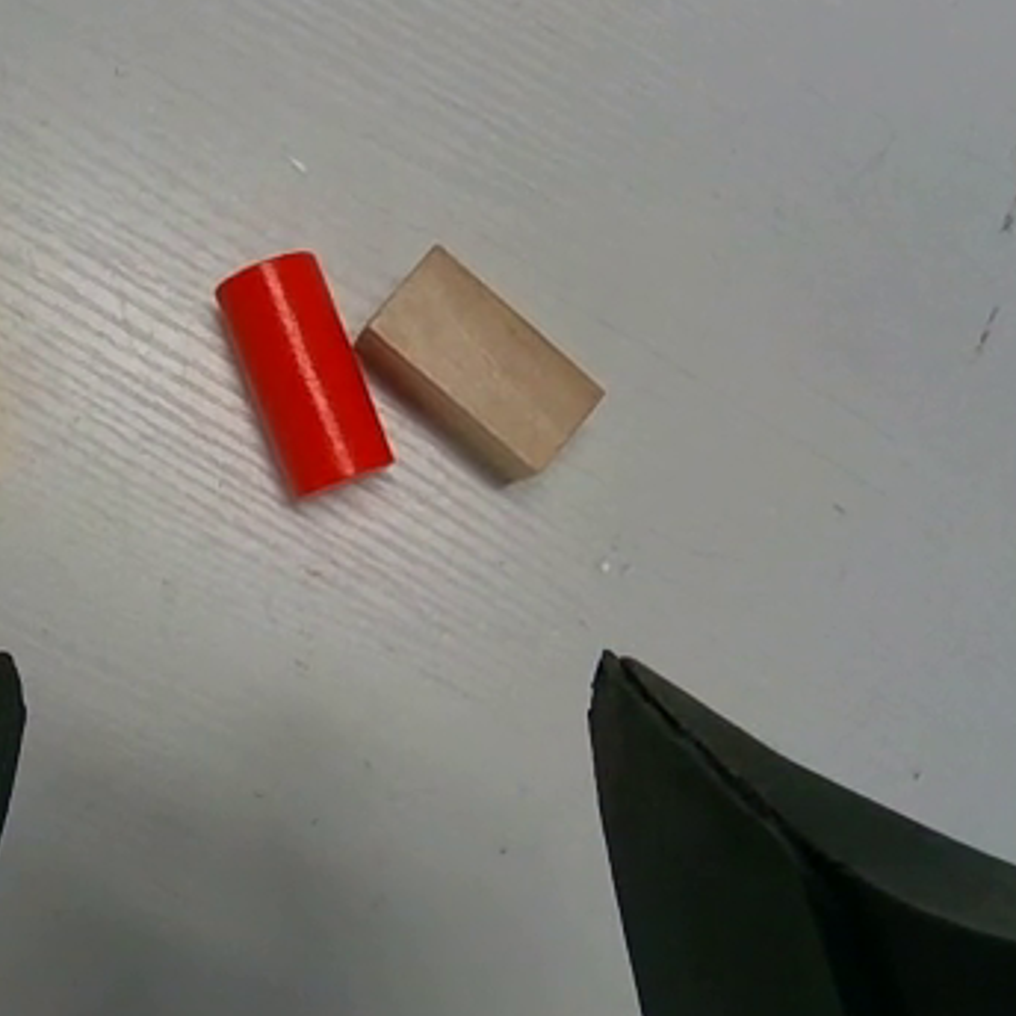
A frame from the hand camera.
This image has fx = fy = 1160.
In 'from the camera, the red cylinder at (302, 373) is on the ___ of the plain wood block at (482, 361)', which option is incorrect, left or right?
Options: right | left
right

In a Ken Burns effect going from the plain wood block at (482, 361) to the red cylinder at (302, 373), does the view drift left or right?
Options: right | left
left

